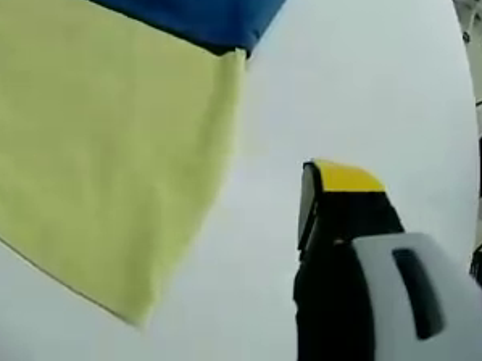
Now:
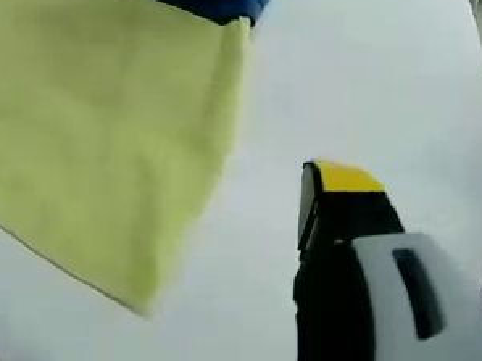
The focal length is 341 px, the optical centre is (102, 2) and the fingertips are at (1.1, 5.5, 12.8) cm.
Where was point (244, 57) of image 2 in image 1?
[239, 88]
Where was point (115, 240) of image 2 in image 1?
[112, 257]
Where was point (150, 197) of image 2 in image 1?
[147, 218]
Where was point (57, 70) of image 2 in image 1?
[58, 93]
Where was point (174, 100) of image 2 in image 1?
[171, 128]
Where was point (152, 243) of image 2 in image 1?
[147, 259]
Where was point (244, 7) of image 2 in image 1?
[240, 39]
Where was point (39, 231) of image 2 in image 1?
[38, 245]
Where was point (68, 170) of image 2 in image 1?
[68, 188]
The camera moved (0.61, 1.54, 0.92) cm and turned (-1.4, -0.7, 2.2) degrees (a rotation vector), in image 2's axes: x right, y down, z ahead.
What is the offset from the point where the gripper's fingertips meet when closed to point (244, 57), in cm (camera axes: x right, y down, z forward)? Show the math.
Same point in image 1: (239, 88)
Lens distortion: too large to triangulate
Depth by eye ~ 24.9 cm
Right of the camera ~ 11.1 cm
Down from the camera ~ 4.3 cm
Offset = (right, down, depth) - fingertips = (11.1, 4.3, 24.9) - (1.1, 5.5, 12.8) = (10.0, -1.2, 12.1) cm
Is that point where the fingertips would close? no
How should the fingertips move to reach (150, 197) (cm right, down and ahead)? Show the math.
Same point in image 1: (147, 218)
Lens distortion: too large to triangulate
Depth by eye ~ 18.4 cm
Right of the camera ~ 2.9 cm
Down from the camera ~ 12.0 cm
Offset = (right, down, depth) - fingertips = (2.9, 12.0, 18.4) - (1.1, 5.5, 12.8) = (1.8, 6.5, 5.6) cm
Is that point where the fingertips would close? no
